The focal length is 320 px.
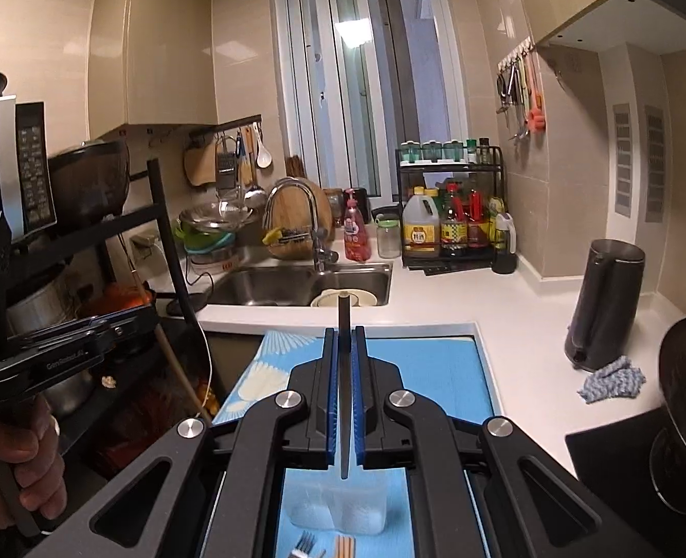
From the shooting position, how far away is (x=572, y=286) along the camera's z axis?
2.444 feet

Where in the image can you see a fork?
(300, 555)

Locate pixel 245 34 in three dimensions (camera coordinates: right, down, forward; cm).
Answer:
(-43.7, -107.4, 104.4)

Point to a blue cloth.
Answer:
(611,380)

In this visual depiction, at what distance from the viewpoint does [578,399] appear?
1.407 ft

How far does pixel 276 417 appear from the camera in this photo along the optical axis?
0.072m

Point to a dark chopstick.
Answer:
[344,321]

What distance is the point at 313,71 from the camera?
3.899ft

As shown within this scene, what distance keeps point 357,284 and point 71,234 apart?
932 mm

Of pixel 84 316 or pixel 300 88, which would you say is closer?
pixel 84 316

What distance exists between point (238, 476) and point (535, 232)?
0.965 metres

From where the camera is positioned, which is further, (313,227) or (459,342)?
(313,227)

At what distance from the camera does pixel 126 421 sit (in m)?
0.651

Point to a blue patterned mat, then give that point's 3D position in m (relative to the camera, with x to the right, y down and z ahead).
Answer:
(426, 378), at (0.179, 0.214, 0.641)

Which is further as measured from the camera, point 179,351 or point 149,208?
point 179,351

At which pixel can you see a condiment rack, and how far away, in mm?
(452, 213), 1046 mm

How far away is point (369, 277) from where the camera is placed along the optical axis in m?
1.170

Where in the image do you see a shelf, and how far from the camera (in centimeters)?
(87, 233), 50.4 centimeters

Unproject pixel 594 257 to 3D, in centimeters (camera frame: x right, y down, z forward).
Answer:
(43.1, -3.0, 41.4)

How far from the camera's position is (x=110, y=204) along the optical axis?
1.951ft

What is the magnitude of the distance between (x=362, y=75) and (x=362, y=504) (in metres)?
1.421

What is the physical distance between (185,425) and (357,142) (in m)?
1.369

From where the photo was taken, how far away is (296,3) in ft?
3.436
